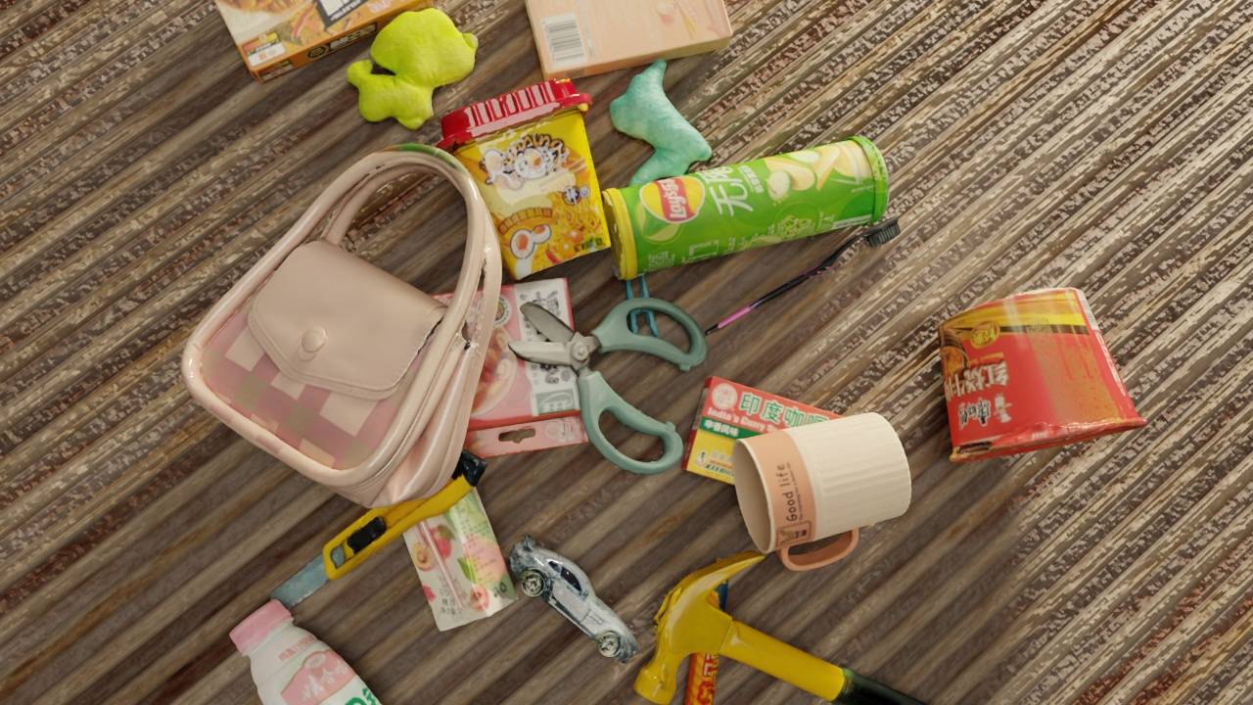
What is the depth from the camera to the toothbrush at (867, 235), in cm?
73.1
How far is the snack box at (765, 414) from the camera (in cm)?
70.8
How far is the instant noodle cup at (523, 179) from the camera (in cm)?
67.3
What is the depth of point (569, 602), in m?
0.650
